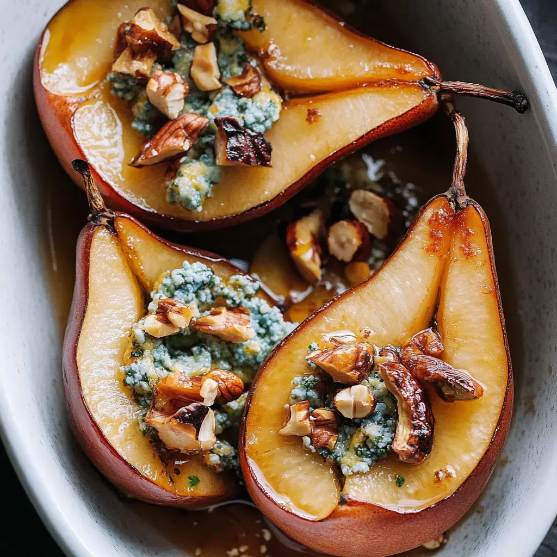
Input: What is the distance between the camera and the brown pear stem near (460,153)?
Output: 281 mm.
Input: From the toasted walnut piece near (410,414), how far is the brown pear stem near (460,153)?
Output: 77 mm.
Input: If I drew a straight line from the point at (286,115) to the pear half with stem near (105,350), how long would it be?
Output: 83 mm.
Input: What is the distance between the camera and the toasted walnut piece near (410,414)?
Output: 252 mm.
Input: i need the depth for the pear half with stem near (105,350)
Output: 266 mm.
